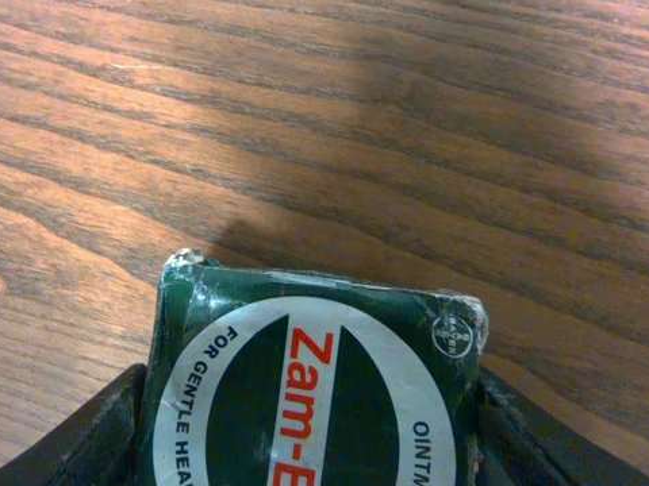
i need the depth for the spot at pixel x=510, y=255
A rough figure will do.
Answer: 4 in
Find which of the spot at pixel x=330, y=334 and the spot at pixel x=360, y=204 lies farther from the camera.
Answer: The spot at pixel x=360, y=204
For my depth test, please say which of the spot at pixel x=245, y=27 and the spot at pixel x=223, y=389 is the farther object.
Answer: The spot at pixel x=245, y=27
